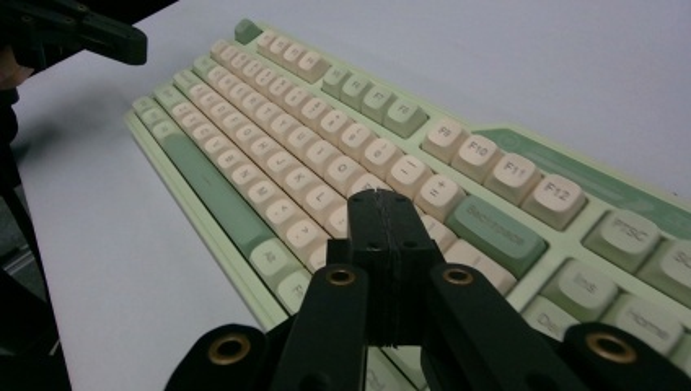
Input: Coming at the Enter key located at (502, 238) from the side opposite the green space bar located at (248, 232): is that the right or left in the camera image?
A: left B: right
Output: B
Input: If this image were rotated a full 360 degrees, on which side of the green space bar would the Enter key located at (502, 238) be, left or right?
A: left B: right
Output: B
